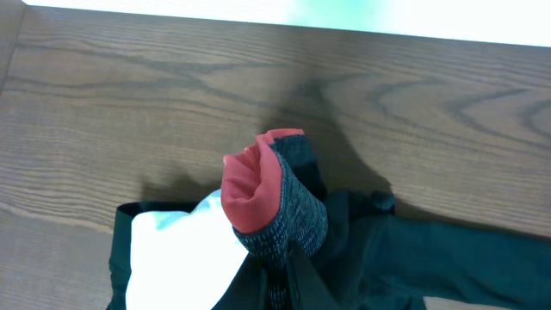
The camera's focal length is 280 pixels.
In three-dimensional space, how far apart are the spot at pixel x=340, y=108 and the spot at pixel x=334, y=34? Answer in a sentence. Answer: The estimated distance from the spot at pixel x=334, y=34 to the spot at pixel x=340, y=108 is 4.6 in.
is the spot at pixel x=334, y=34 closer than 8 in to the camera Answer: nope
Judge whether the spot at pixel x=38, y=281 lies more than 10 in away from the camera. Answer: yep
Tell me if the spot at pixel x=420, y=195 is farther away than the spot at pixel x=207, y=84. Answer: nope
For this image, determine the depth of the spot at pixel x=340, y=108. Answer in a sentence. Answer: The spot at pixel x=340, y=108 appears at a camera distance of 16.0 in.
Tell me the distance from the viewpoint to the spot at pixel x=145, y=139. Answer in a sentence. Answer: The spot at pixel x=145, y=139 appears at a camera distance of 17.0 in.
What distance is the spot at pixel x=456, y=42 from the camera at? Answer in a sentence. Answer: From the lens, the spot at pixel x=456, y=42 is about 15.8 in away.
